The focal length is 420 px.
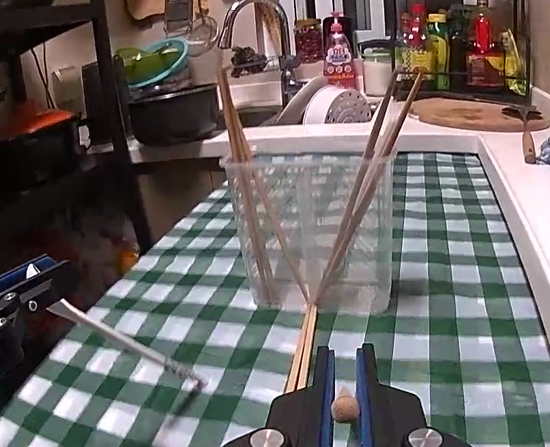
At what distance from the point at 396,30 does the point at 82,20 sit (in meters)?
0.881

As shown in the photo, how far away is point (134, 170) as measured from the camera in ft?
3.415

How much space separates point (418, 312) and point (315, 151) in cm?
55.4

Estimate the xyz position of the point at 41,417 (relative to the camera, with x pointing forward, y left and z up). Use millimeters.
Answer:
(315, 225, -170)

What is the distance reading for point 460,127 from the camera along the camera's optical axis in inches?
31.59

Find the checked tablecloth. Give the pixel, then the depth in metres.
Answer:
(447,330), 0.348 metres

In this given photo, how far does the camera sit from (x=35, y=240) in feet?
2.746

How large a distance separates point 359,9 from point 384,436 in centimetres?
151.7

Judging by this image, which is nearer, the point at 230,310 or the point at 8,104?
the point at 230,310

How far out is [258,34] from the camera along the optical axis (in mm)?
1391

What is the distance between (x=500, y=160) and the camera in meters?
0.597

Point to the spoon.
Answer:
(126, 347)

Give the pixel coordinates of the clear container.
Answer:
(314,235)

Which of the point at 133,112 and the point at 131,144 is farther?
the point at 131,144

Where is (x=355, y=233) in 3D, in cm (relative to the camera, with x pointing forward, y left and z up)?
(36.9, -7.2, -0.8)

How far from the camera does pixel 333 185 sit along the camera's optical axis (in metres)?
0.349

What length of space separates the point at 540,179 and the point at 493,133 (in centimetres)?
28.3

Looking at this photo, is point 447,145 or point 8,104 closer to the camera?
point 447,145

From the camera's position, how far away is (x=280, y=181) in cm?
35.8

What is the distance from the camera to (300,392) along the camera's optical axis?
98 millimetres
